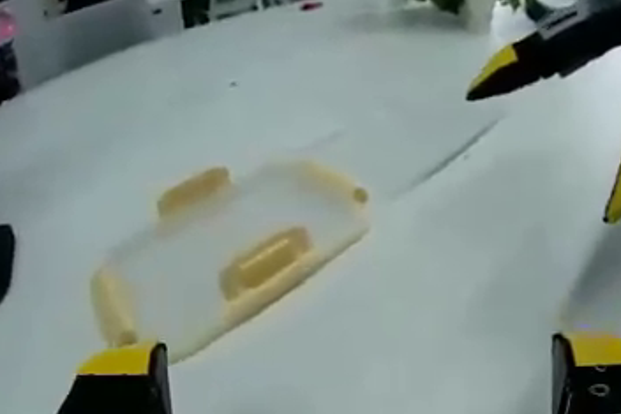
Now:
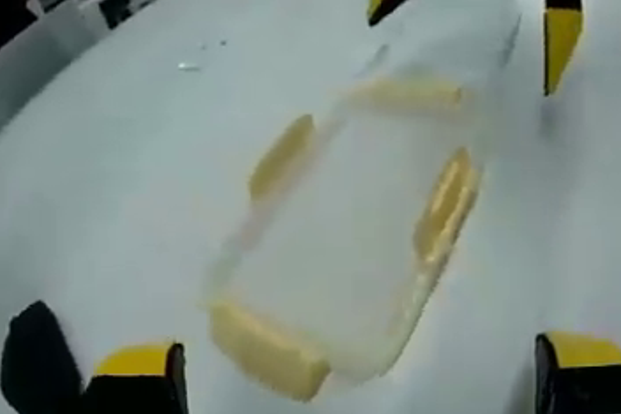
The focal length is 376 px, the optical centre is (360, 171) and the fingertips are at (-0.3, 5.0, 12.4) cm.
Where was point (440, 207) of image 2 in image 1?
[248, 268]
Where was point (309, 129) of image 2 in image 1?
[223, 181]
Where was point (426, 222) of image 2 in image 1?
[231, 274]
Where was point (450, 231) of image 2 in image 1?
[264, 290]
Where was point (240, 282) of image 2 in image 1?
[127, 270]
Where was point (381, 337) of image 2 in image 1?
[186, 339]
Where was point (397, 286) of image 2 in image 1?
[208, 312]
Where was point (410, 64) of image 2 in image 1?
[346, 153]
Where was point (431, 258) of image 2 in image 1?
[236, 302]
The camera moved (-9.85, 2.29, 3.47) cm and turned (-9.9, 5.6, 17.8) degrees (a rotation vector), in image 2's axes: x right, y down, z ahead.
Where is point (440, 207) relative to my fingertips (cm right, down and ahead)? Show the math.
Same point in image 1: (248, 268)
Lens distortion: small
With the camera's turn undone = (248, 268) rotated by (9.9, -5.6, -17.8) degrees = (238, 239)
Parallax in x = 238 - 440 = -202 px
Pixels from centre = 238 - 360 = -122 px
Depth = (focal length * move right - pixels from centre * move ahead) / parallax = (376 * (-9.85) - (-122) * 3.47) / (-202) = (-3703.6 - (-423.34)) / (-202) = -3280.26 / (-202) = 16.2 cm
Right of the camera = (x - centre x) * depth / focal length = (440 - 360) * 16.2 / 376 = 3.4 cm
Down from the camera = (y - centre y) * depth / focal length = (207 - 171) * 16.2 / 376 = 1.6 cm
Offset = (right, down, depth) - fingertips = (3.4, 1.6, 16.2) - (-0.3, 5.0, 12.4) = (3.7, -3.4, 3.8) cm
Would closing now pinch that exact spot? no
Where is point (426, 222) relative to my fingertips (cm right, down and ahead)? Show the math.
Same point in image 1: (231, 274)
Lens distortion: small
With the camera's turn undone = (231, 274) rotated by (9.9, -5.6, -17.8) degrees = (223, 249)
Parallax in x = 223 - 426 = -203 px
Pixels from centre = 223 - 360 = -137 px
Depth = (focal length * move right - pixels from centre * move ahead) / parallax = (376 * (-9.85) - (-137) * 3.47) / (-203) = (-3703.6 - (-475.39)) / (-203) = -3228.21 / (-203) = 15.9 cm
Right of the camera = (x - centre x) * depth / focal length = (426 - 360) * 15.9 / 376 = 2.8 cm
Down from the camera = (y - centre y) * depth / focal length = (222 - 171) * 15.9 / 376 = 2.2 cm
Offset = (right, down, depth) - fingertips = (2.8, 2.2, 15.9) - (-0.3, 5.0, 12.4) = (3.1, -2.8, 3.5) cm
Would closing now pinch that exact spot? no
